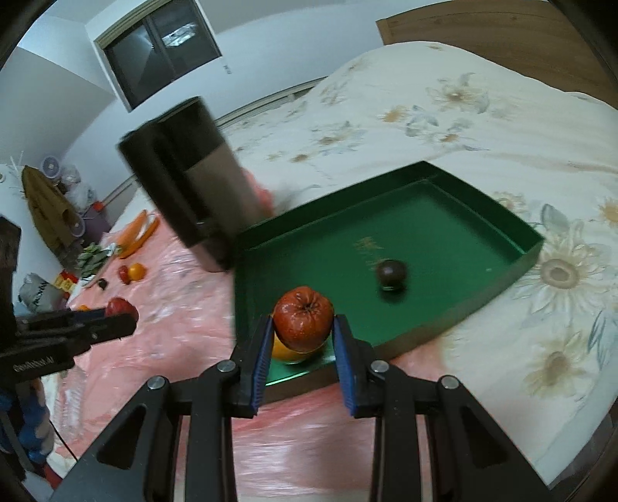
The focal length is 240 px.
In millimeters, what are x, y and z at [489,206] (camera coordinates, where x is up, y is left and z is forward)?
(60, -213, 204)

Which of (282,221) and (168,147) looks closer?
(168,147)

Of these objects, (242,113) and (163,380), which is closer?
(163,380)

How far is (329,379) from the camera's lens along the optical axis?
156mm

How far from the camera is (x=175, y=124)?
20.5cm

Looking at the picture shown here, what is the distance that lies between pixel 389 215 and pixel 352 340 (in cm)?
22.6

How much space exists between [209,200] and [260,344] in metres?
0.234

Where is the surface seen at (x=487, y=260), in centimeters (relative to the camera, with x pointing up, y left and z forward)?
(-0.2, -18.6, 18.6)

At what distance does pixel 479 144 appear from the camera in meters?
0.313

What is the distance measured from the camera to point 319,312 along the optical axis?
0.110 m

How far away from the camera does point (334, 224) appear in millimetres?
307

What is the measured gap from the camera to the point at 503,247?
7.34 inches

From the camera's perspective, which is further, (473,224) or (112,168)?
(112,168)

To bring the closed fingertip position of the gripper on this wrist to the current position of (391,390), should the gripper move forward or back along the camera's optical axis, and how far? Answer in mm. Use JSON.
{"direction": "back", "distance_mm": 65}

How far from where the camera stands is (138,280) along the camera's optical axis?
394 mm

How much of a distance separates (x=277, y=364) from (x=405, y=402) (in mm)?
150

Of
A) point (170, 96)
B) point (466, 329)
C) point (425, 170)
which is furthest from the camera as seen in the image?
point (170, 96)

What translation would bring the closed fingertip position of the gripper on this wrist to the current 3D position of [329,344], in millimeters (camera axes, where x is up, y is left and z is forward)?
(-35, -22, 60)

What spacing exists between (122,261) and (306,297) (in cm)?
63.1

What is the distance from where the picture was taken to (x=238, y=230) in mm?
323

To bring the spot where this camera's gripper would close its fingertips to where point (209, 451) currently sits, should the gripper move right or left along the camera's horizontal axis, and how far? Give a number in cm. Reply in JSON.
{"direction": "left", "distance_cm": 2.4}

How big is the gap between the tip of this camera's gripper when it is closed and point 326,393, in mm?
71

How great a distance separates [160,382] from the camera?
6.5cm

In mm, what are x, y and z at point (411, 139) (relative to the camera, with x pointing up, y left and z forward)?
(244, -223, 406)

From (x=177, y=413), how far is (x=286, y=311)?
0.068 meters

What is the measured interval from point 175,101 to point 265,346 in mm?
2157

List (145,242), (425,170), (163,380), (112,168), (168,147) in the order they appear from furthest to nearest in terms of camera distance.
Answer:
(112,168) > (145,242) > (425,170) > (168,147) > (163,380)
